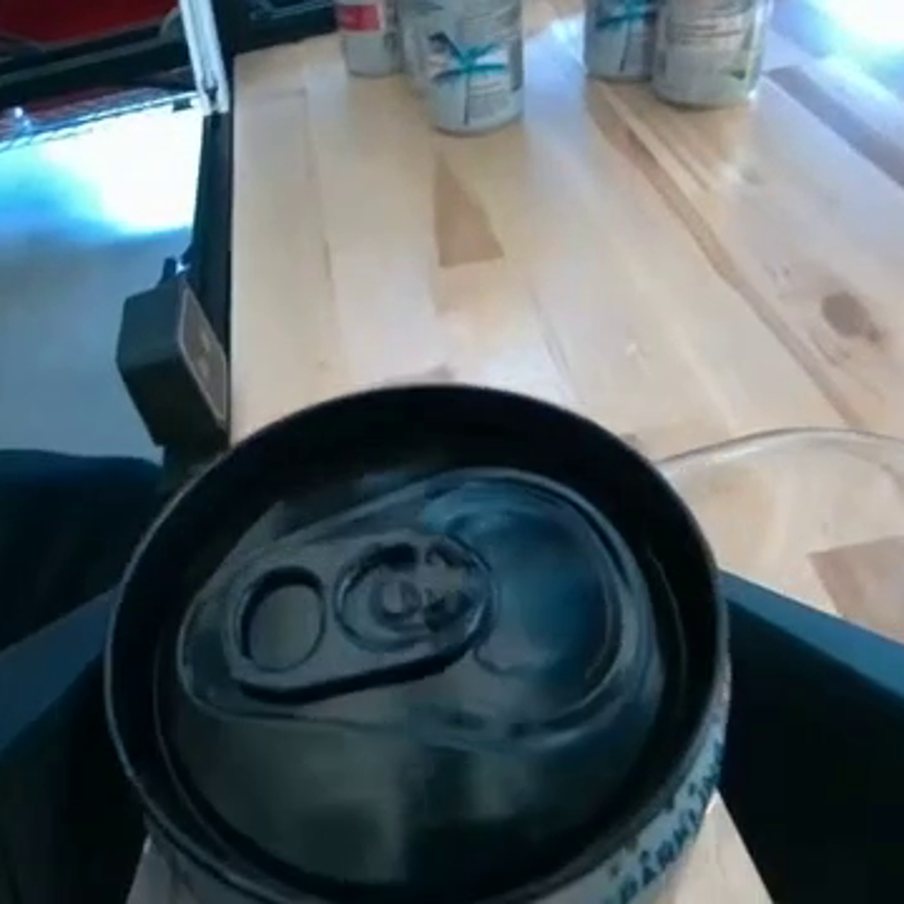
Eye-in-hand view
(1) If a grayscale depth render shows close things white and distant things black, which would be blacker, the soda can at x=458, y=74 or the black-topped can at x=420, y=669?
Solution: The soda can.
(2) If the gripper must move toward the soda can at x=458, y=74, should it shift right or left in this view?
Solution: Right.
